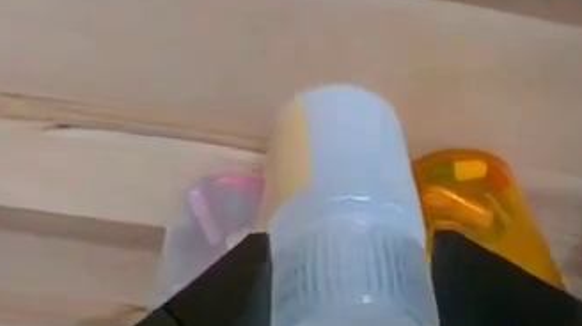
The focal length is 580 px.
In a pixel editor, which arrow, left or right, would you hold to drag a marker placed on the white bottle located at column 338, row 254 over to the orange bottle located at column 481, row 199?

Right

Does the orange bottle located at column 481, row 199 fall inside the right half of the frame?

Yes

